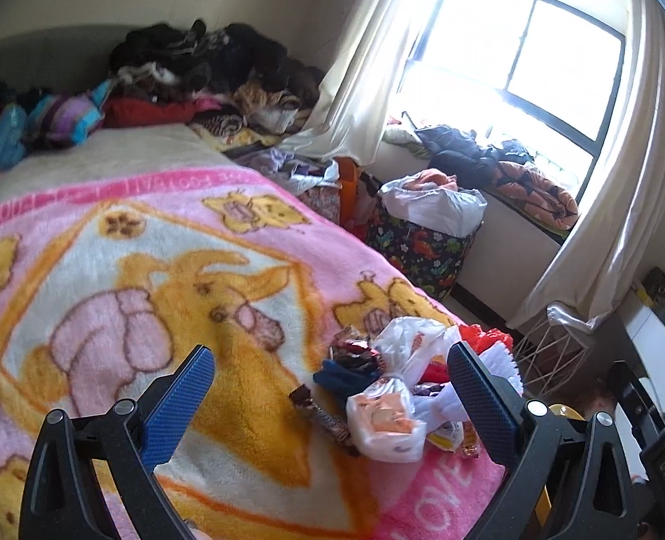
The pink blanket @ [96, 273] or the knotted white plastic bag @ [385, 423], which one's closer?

The knotted white plastic bag.

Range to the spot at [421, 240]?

1209 mm.

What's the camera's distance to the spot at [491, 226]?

1387 mm.

